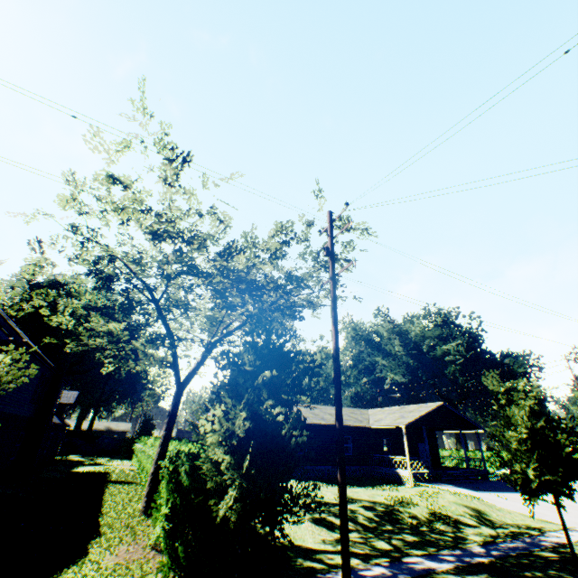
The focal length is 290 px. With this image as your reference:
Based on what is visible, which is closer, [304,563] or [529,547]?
[304,563]

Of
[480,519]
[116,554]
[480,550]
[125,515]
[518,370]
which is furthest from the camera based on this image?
[518,370]

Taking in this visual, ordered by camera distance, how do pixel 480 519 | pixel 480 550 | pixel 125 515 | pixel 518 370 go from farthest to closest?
pixel 518 370 → pixel 480 519 → pixel 125 515 → pixel 480 550

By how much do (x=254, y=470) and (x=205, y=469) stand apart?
1.20 metres

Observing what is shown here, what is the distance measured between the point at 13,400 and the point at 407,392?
7649 centimetres

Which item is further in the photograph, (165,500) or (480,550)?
(480,550)

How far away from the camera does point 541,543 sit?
1210 cm

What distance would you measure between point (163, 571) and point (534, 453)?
43.6ft

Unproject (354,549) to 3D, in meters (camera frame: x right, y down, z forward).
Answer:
(2.46, 9.78, 10.84)

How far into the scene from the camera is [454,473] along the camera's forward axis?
25859mm

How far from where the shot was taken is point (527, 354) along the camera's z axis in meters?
62.3

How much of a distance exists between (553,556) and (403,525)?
5.51 m

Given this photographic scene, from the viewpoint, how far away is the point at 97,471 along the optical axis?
75.3 feet

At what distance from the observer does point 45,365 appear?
66.2 ft

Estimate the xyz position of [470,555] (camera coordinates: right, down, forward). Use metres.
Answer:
(6.58, 9.65, 10.45)

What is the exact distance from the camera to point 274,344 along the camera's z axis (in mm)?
8461

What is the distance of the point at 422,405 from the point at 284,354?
2682 centimetres

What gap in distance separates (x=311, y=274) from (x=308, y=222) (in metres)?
2.94

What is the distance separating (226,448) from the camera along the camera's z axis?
20.8 feet

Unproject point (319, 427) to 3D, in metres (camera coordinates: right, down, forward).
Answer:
(2.82, 12.93, 26.95)

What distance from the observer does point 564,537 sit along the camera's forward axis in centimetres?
1294

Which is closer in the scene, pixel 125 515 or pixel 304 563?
pixel 304 563

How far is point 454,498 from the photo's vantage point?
17.6 m
